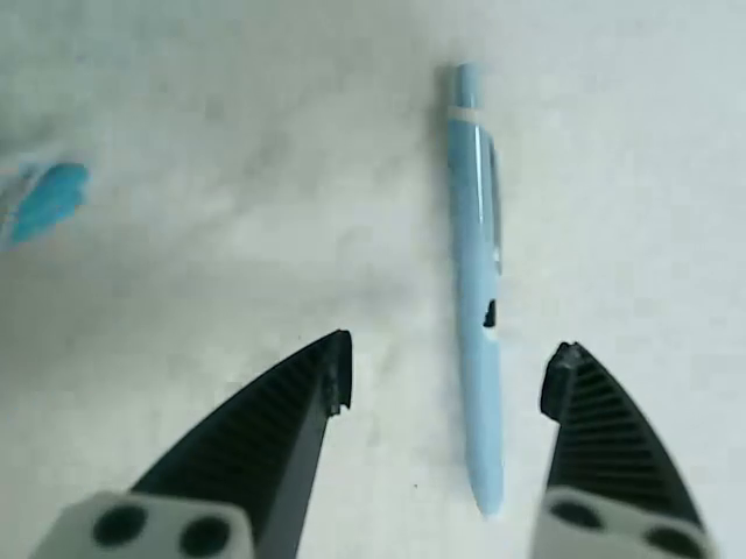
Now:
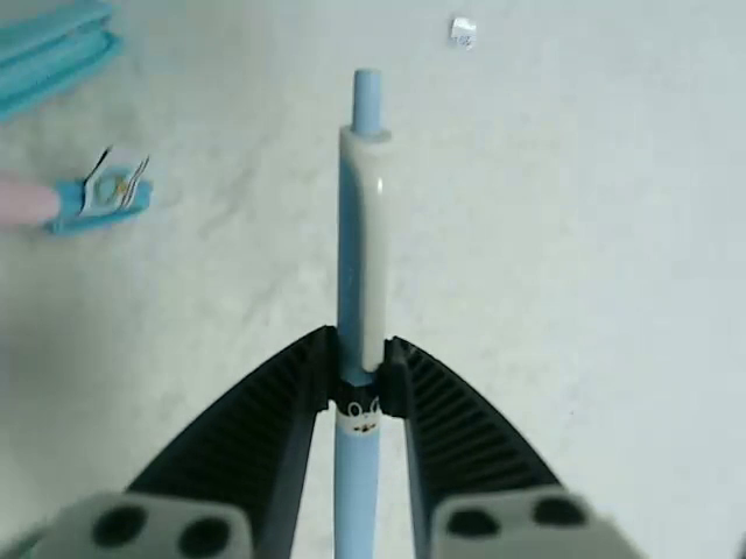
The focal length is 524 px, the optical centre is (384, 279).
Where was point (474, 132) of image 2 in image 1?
[678, 139]
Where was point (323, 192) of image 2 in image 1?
[391, 206]
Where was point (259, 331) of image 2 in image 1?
hidden
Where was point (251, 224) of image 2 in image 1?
[263, 240]
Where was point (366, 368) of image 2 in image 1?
moved
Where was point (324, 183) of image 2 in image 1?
[396, 191]
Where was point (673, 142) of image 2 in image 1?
out of view
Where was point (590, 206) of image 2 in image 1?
out of view
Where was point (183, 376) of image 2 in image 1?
[136, 446]
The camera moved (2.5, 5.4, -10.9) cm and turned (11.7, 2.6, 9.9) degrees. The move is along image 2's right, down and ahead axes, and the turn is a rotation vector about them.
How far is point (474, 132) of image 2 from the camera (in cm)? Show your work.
In image 1: (678, 139)
Lens distortion: small
Without the rotation = (678, 139) rotated by (-11.7, -2.6, -9.9) degrees = (619, 208)
Disparity in x = 619 - 474 = 145 px
Pixels from centre = 619 - 384 = 235 px
Depth = (focal length * move right - pixels from centre * move ahead) / disparity = (524 * 2.5 - 235 * (-10.9)) / 145 = (1310 - (-2561.5)) / 145 = 3871.5 / 145 = 26.7 cm
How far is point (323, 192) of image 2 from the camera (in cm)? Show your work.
In image 1: (391, 206)
Lens distortion: small
Without the rotation = (391, 206) rotated by (-11.7, -2.6, -9.9) degrees = (364, 315)
Disparity in y = 315 - 192 = 123 px
Pixels from centre = 315 - 279 = 36 px
Depth = (focal length * move down - pixels from centre * move ahead) / disparity = (524 * 5.4 - 36 * (-10.9)) / 123 = (2829.6 - (-392.4)) / 123 = 3222 / 123 = 26.2 cm
